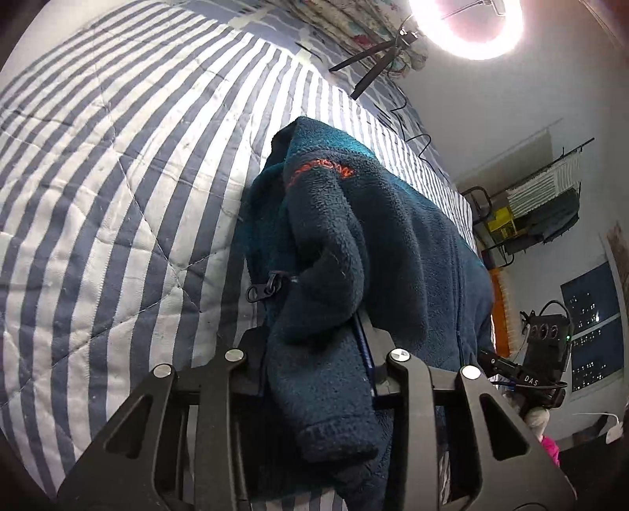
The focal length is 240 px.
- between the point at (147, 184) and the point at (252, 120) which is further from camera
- The point at (252, 120)
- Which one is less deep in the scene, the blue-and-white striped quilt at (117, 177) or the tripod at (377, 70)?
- The blue-and-white striped quilt
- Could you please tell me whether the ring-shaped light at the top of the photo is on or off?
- Switched on
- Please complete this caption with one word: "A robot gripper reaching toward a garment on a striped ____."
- Quilt
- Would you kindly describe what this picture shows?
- A black gripper is at a bunched-up dark blue fleece garment on a blue-and-white striped quilt, with a glowing ring light, a clothes rack and a window in the background.
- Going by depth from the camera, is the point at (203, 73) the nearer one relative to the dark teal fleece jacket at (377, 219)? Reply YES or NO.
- NO
